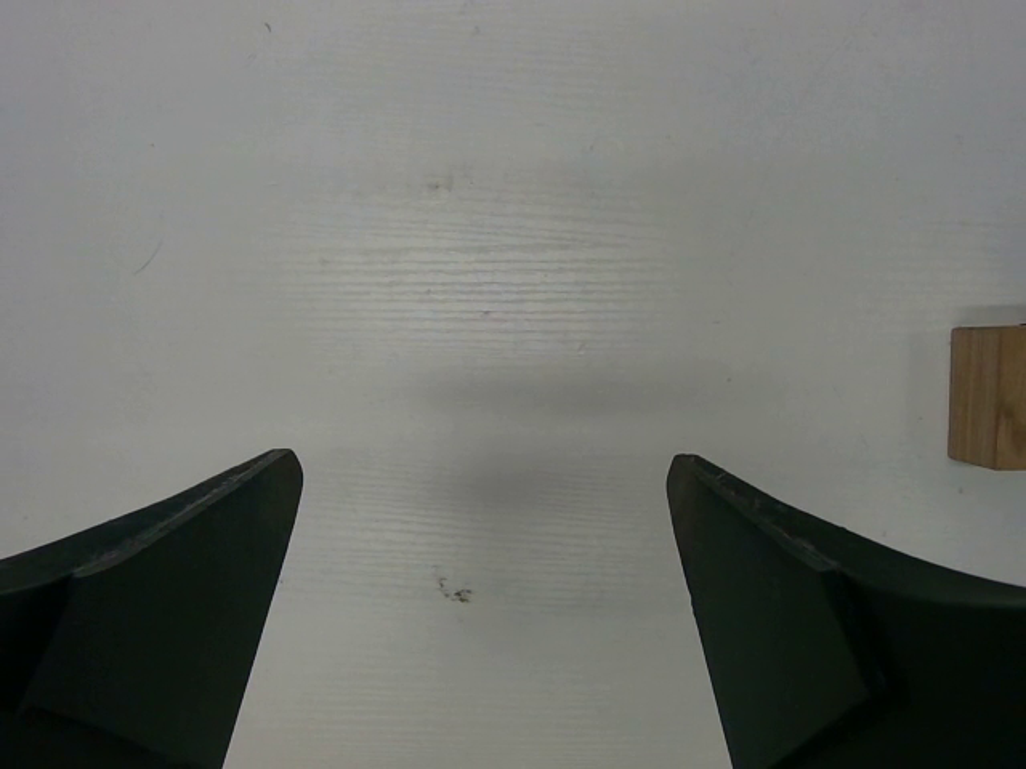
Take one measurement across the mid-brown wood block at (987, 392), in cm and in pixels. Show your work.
Physical size ≈ 5.7 cm
Opposite edges: (987, 327), (987, 467)
Apparent size = 467 − 327 = 140 px
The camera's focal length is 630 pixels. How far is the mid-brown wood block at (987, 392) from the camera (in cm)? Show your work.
Distance = focal length × physical size ÷ apparent size = 630 × 5.7 ÷ 140 = 25.6 cm
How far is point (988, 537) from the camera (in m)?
0.281
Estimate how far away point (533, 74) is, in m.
0.271
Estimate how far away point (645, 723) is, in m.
0.291
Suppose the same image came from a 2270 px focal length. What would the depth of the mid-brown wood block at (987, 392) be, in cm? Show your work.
Distance = focal length × physical size ÷ apparent size = 2270 × 5.7 ÷ 140 = 92.4 cm
